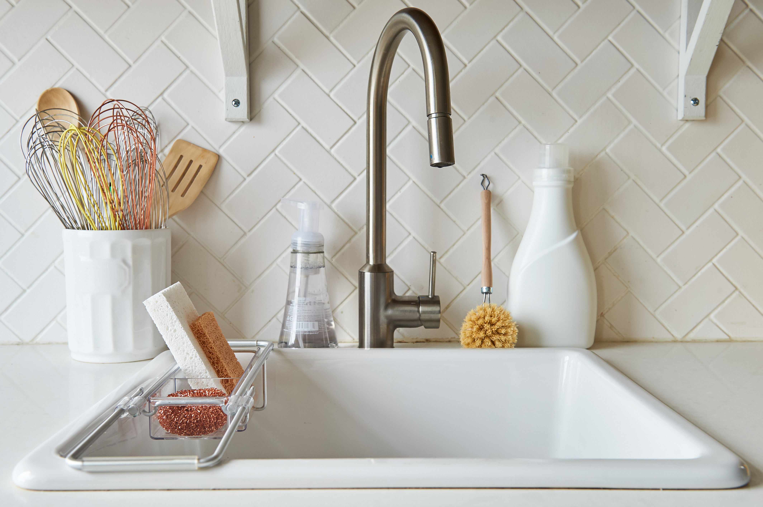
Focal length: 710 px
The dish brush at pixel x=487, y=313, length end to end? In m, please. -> About 0.243 m.
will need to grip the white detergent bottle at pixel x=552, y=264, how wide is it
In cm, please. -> Around 11.5 cm across.
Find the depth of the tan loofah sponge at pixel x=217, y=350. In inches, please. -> About 33.6 in from the camera.
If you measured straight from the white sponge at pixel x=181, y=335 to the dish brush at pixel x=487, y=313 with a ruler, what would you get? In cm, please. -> 42.2 cm or so.
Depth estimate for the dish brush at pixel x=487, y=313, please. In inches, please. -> Looks like 39.3 in.
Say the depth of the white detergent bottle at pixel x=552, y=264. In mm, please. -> Maybe 1021 mm.
